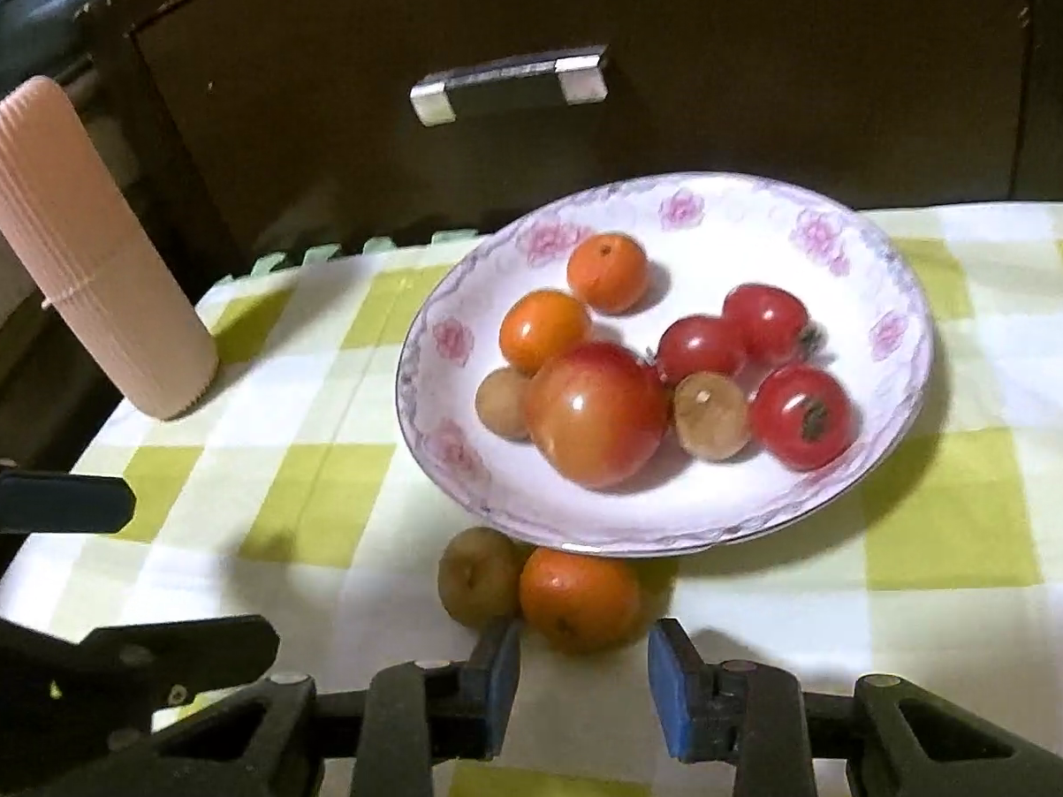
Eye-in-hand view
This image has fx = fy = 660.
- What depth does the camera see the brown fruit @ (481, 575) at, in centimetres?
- 18.5 centimetres
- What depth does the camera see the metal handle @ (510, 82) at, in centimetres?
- 24.8 centimetres
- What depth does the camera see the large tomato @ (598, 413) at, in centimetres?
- 18.8 centimetres
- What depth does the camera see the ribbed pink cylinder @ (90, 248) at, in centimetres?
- 22.1 centimetres
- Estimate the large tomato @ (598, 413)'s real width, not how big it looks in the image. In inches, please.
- 1.6 inches
